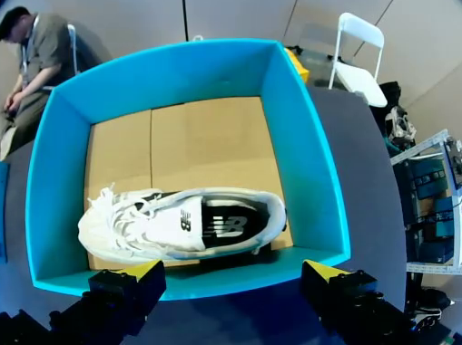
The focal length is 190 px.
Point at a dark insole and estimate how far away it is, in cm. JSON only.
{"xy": [227, 225], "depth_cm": 24.4}
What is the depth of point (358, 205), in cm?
31.8
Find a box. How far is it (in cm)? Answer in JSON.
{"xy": [223, 68], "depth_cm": 25.4}
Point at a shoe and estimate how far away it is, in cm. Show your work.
Pixel: (199, 224)
Edge pixels: (181, 191), (181, 259)
Size in the image = 259 − 191 = 68 px
Physical size ≈ 6.8 cm
Distance from the camera = focal length × physical size / size in the image = 190 × 6.8 / 68 = 19.0 cm
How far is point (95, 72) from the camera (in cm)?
18.5
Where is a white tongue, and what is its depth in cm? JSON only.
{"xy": [175, 226], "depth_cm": 18.1}
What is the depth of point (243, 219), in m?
0.25
